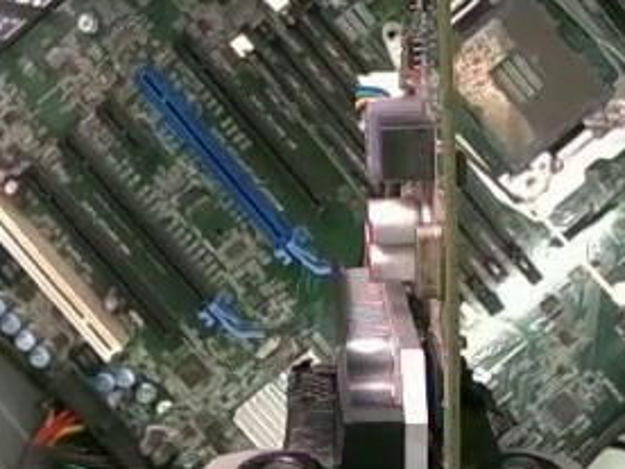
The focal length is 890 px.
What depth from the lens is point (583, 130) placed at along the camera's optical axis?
0.36 meters

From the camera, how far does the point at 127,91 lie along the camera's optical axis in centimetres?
36.2

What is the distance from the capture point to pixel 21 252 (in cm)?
36.2

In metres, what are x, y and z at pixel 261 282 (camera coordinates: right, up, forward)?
(-0.021, -0.019, 0.376)

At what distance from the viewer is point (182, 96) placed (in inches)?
14.23

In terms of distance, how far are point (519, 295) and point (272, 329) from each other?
10.3 cm

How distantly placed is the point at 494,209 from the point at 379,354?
0.25m

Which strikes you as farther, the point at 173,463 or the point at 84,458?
the point at 173,463

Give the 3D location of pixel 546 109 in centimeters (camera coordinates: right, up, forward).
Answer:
(9.6, 5.1, 35.7)

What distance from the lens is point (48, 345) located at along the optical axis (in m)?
0.38

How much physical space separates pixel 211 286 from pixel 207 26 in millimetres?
107

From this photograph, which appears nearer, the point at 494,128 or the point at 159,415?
the point at 494,128

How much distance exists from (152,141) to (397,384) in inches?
10.36

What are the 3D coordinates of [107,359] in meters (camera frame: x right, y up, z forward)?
(-0.082, -0.049, 0.368)

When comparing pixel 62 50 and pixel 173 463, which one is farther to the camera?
pixel 173 463

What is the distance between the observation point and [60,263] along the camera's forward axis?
37.2cm

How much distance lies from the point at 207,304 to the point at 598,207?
16.5 centimetres

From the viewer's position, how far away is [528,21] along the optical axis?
0.35 m

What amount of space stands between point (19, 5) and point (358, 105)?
13.5cm

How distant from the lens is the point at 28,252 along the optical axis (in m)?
0.36

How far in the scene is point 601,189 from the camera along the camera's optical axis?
36.2 centimetres
